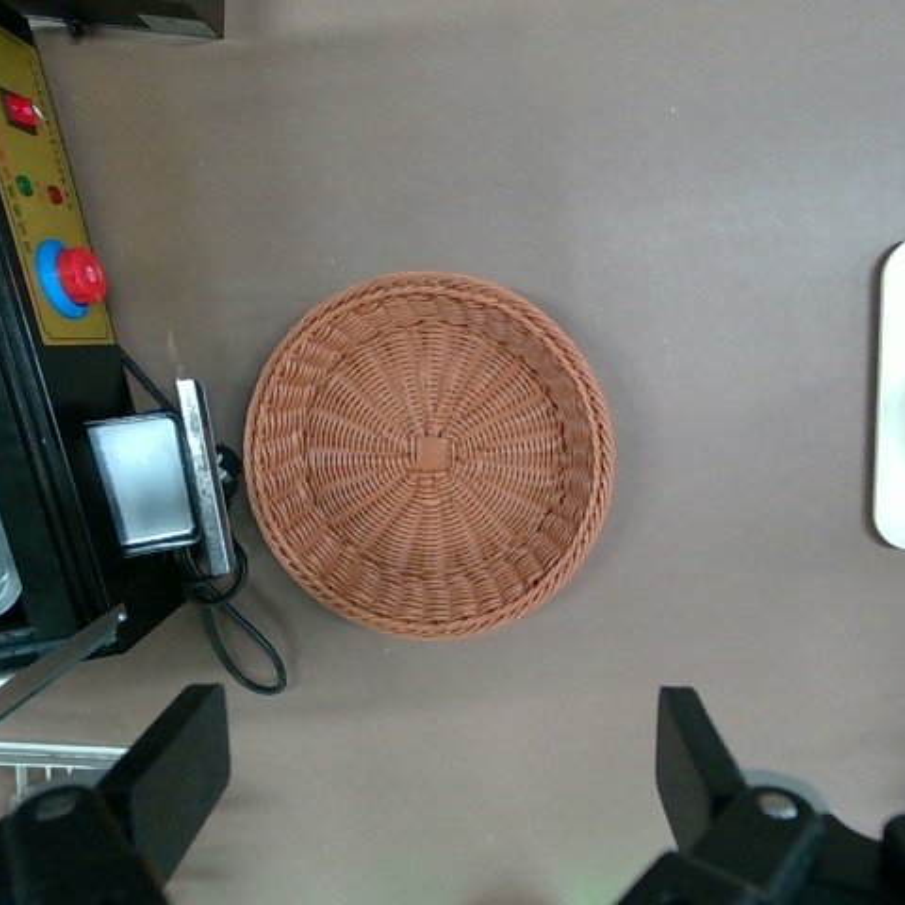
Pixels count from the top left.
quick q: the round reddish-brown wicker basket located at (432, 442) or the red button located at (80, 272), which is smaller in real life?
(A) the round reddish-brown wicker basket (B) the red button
(B)
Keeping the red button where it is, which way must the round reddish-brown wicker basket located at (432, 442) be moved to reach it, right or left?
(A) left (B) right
(A)
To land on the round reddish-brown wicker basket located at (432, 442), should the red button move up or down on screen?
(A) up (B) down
(B)
